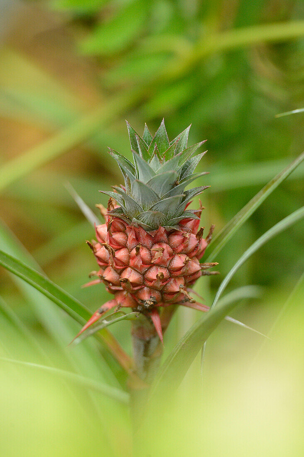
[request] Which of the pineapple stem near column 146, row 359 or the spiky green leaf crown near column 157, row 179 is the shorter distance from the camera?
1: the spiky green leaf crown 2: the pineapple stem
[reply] 1
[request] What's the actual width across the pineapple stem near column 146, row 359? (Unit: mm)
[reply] 18 mm
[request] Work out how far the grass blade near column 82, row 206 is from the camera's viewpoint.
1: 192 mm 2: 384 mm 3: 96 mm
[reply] 2
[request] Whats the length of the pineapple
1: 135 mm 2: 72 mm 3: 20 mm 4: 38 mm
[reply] 1
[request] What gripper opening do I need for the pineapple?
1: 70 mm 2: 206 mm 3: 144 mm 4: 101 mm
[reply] 1
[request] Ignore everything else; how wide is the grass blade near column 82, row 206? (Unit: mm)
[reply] 6 mm
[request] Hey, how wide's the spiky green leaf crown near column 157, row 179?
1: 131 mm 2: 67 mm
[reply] 2
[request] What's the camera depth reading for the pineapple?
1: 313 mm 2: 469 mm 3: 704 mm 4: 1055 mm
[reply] 1
